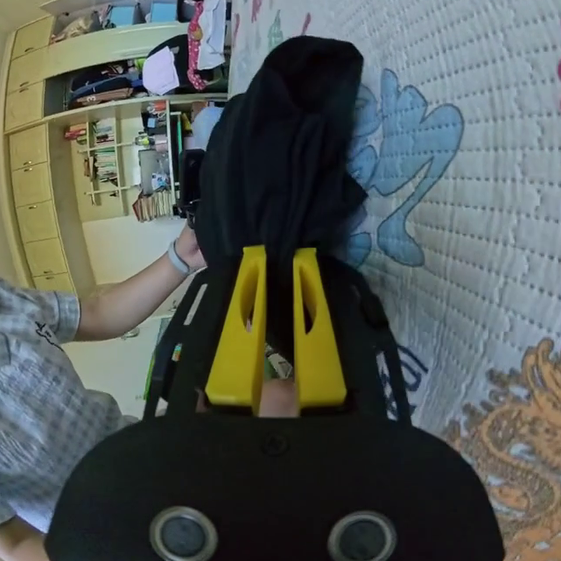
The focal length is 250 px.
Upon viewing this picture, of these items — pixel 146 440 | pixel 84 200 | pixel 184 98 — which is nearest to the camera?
pixel 146 440

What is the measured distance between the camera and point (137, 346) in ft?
5.128

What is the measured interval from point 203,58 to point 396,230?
1.230m

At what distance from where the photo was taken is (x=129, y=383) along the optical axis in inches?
48.62

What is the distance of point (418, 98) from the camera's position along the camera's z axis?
8.1 cm

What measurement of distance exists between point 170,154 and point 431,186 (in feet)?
6.832

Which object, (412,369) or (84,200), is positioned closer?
(412,369)

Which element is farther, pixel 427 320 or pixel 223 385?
pixel 427 320

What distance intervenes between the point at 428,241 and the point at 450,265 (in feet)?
0.052

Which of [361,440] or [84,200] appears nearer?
[361,440]

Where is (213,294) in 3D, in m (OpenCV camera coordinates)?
(-0.025, 0.005, 0.091)

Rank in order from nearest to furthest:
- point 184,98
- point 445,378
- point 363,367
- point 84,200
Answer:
point 363,367, point 445,378, point 184,98, point 84,200

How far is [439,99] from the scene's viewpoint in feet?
0.236

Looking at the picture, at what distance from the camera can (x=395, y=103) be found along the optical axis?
0.313ft

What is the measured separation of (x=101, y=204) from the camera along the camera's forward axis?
1984 millimetres

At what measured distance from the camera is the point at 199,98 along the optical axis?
148.9 centimetres

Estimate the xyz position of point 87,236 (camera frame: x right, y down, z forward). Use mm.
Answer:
(-2053, -408, 2103)

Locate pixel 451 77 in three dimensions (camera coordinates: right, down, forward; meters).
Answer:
(0.070, -0.079, 0.062)

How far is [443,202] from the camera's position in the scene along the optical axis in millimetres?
88

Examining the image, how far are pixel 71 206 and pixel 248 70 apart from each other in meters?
2.491

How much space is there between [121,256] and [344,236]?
2.782 m

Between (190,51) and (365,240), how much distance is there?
1595 millimetres

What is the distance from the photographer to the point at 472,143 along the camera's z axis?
0.218 feet
